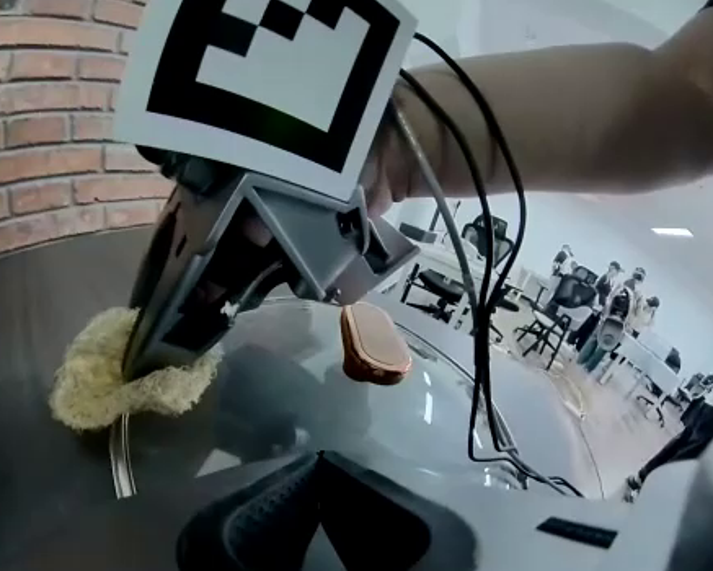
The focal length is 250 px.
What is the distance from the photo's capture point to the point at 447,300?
2.005m

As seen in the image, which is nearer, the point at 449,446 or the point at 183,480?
the point at 183,480

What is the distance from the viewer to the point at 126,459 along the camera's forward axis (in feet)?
0.247

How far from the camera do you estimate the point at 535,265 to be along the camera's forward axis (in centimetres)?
436.2

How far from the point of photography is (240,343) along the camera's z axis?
197 mm

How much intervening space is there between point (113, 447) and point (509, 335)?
3.505m

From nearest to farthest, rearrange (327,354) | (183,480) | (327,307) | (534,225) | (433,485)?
(183,480)
(433,485)
(327,354)
(327,307)
(534,225)

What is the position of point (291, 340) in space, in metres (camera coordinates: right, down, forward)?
(-0.062, 0.052, 0.225)

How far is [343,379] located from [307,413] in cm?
5.1

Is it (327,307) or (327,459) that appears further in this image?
(327,307)

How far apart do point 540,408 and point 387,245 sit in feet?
0.938

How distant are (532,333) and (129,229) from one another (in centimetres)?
373.5

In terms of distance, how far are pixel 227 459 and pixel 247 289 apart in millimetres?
98

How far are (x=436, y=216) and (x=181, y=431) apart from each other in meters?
1.928

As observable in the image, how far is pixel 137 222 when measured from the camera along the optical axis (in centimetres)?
41.7

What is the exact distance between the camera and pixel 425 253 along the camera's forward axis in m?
1.158

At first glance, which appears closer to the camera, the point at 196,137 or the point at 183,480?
the point at 196,137

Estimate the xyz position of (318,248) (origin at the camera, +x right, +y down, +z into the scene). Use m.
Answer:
(-0.015, -0.015, 0.102)

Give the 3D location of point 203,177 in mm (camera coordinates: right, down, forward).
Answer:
(-55, -43, 79)

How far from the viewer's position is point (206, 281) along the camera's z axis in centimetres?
9.9

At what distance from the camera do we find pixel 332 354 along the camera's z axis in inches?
8.79

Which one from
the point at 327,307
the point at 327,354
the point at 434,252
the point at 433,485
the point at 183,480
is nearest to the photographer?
the point at 183,480

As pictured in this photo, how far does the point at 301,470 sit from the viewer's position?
0.202 ft
